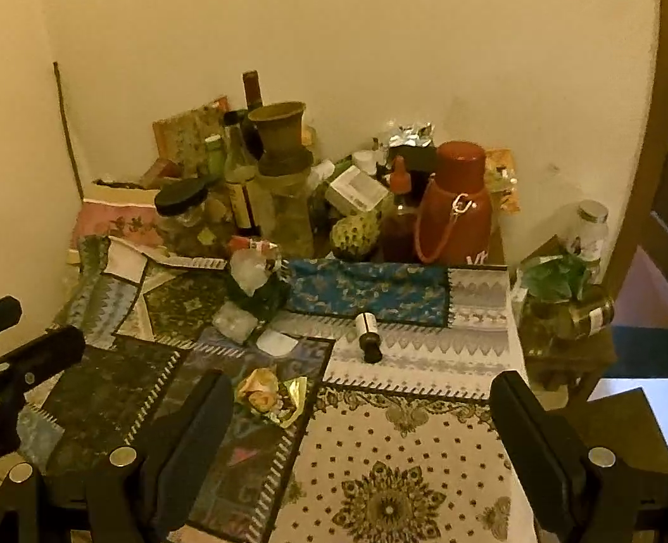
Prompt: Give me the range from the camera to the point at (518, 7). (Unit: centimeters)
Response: 52.2 centimeters or so.

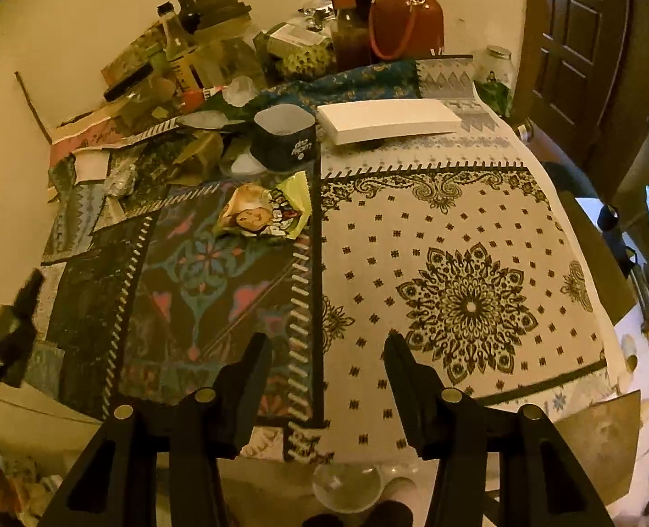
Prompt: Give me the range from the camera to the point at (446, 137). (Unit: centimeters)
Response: 25.6 centimeters or so.

